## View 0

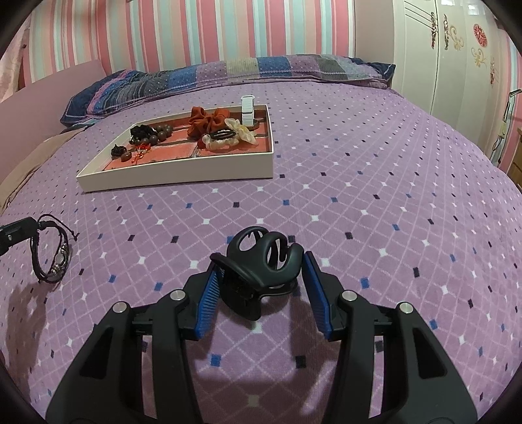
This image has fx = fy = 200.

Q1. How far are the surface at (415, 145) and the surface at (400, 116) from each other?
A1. around 0.242 meters

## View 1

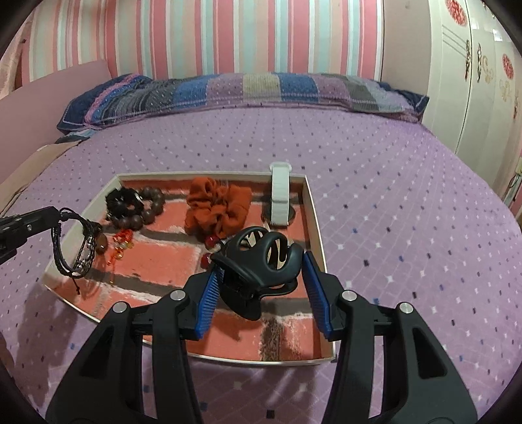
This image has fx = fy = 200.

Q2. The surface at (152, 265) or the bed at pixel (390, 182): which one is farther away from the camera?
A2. the bed at pixel (390, 182)

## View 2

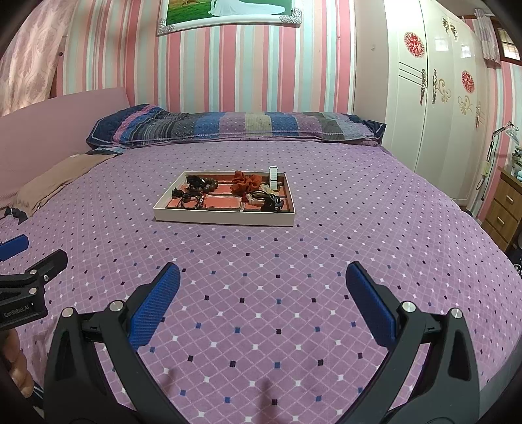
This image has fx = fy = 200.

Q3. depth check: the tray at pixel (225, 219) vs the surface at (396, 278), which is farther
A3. the tray at pixel (225, 219)

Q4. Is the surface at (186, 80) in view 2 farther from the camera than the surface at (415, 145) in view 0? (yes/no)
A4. yes

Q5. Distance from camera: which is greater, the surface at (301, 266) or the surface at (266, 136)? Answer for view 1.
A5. the surface at (266, 136)

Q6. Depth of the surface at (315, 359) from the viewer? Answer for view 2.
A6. around 0.190 meters

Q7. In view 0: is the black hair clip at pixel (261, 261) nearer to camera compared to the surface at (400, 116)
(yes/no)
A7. yes

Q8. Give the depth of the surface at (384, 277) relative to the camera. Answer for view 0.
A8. around 0.130 meters

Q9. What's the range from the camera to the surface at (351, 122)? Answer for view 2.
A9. around 1.373 meters

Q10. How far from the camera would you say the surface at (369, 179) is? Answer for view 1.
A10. around 0.339 meters

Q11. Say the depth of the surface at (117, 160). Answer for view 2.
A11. around 0.909 meters

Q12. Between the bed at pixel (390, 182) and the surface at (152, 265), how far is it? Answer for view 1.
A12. around 0.413 meters

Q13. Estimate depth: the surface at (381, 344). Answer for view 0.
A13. around 0.088 meters

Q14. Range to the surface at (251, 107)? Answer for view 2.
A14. around 1.682 meters

